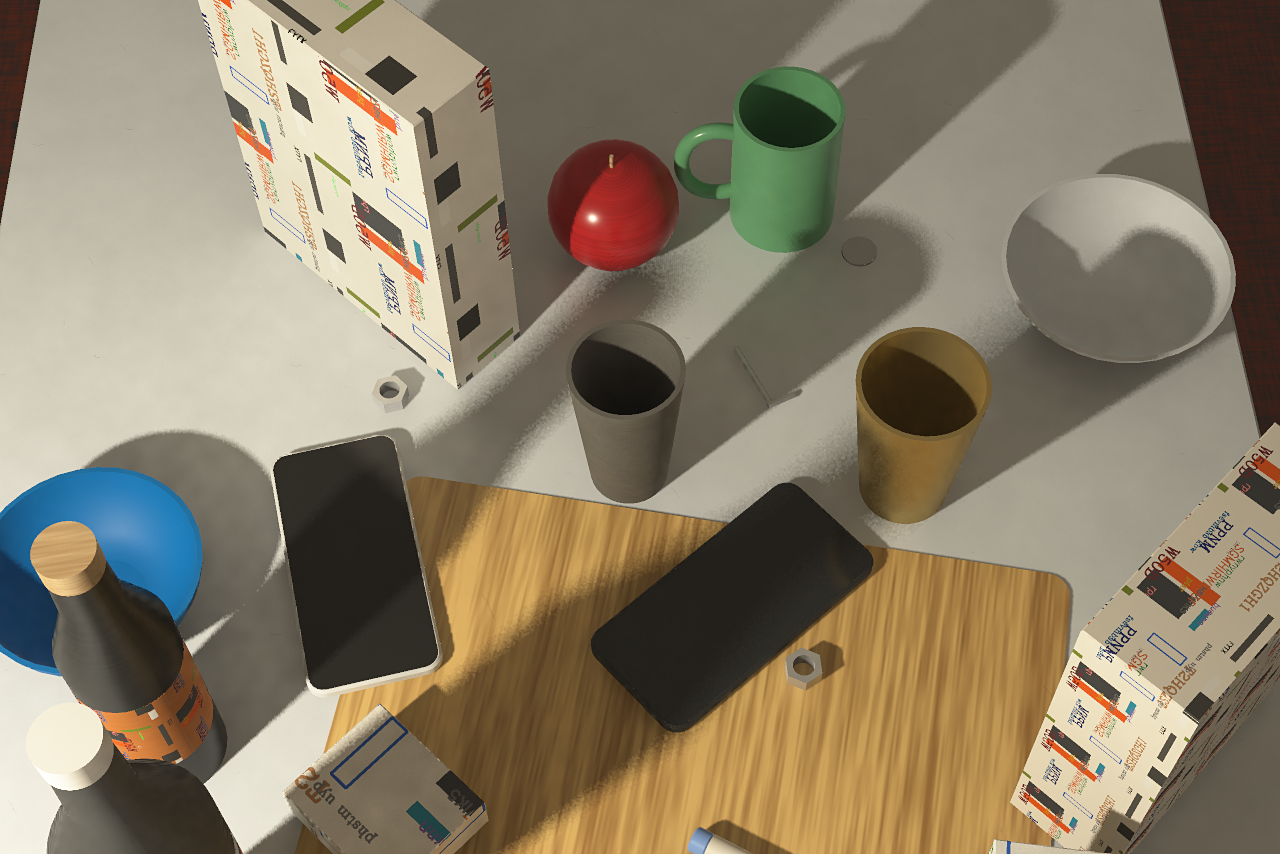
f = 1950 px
What's the range from the camera to the bottle seen at column 126, row 656?
94.0 centimetres
Guess how far the box seen at column 1165, row 669 is from the lens.
86.5 centimetres
please estimate depth for the cup seen at column 626, row 385
114.0 centimetres
